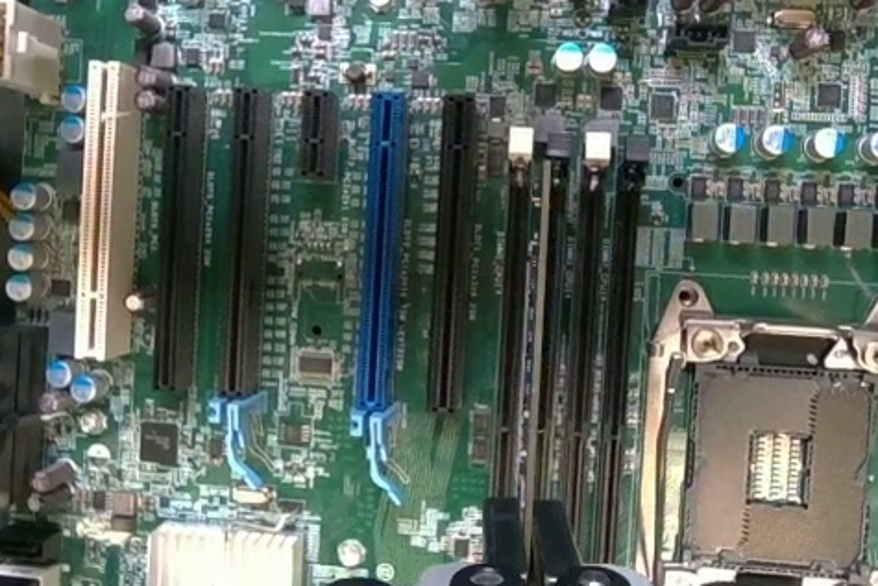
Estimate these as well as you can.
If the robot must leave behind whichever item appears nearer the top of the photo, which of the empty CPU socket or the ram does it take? the empty CPU socket
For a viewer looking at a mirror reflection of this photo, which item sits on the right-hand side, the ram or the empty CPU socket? the ram
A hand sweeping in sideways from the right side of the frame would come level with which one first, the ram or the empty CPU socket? the empty CPU socket
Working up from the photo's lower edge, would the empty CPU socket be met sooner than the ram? yes
